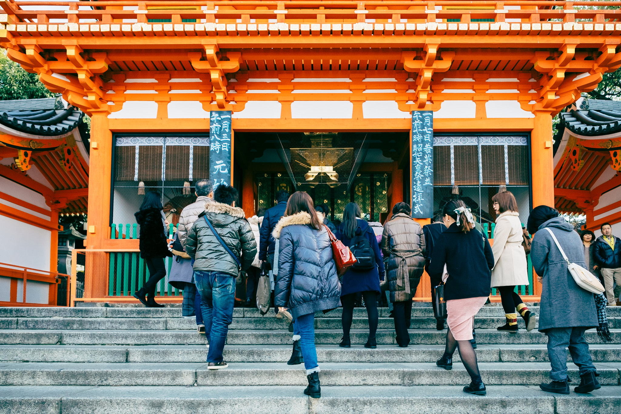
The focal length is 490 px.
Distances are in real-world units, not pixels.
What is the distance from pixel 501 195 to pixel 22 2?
774 centimetres

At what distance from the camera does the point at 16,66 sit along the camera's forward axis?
1680 cm

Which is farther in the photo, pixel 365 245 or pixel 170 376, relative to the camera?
pixel 365 245

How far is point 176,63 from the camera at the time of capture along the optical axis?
27.3ft

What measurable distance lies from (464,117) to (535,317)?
13.4ft

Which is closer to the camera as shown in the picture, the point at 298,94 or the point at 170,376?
the point at 170,376

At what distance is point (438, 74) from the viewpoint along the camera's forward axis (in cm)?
861

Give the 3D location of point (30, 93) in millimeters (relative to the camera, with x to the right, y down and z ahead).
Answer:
(-9656, -3915, 16781)

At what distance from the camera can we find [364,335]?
5895 mm

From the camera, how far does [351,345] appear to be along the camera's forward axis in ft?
18.4

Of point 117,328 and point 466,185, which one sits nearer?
point 117,328

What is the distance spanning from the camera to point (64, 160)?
11016 millimetres

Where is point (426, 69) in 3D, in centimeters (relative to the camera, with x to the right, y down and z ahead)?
(189, -223, 793)

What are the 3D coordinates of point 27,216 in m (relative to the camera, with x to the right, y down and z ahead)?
(-6.72, 0.22, 11.52)

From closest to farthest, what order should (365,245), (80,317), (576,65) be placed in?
(365,245), (80,317), (576,65)

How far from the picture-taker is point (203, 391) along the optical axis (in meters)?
4.46

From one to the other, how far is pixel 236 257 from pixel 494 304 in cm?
451

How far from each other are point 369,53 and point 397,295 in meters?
4.42

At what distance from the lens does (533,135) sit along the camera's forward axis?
27.8ft

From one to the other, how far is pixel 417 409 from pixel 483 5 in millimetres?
8026

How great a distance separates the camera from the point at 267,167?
39.4 feet

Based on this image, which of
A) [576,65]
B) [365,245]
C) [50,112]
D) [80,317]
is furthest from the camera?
[50,112]

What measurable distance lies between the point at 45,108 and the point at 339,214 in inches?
280
